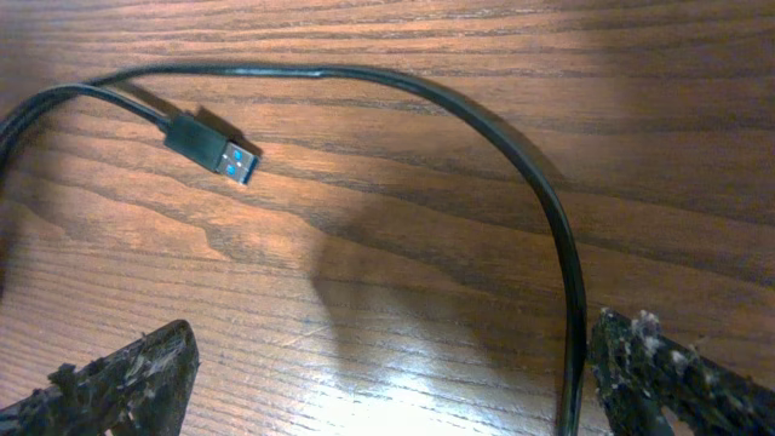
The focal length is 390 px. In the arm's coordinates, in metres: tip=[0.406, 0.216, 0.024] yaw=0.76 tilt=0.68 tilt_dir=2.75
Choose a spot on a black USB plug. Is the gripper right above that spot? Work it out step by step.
Black USB plug: pixel (195, 139)
Going straight down, the gripper lands at: (414, 343)
Gap right in the picture ≈ -0.087 m
Gap up in the picture ≈ 0.074 m
Picture right, in the arm's axes = (cos(yaw), sin(yaw)) = (cos(0.76), sin(0.76)) = (0.725, 0.689)
Picture up, in the arm's axes = (-sin(yaw), cos(yaw)) = (-0.689, 0.725)
Move = gap right × picture right + gap up × picture up = -0.087 × (0.725, 0.689) + 0.074 × (-0.689, 0.725) = (-0.114, -0.006) m
New position = tip + move = (0.406, 0.216) + (-0.114, -0.006) = (0.292, 0.210) m
Length of the move = √((-0.114)² + (-0.006)²) = 0.114 m
Lined up (within 0.02 m)? 0.114 ≥ 0.02, so no
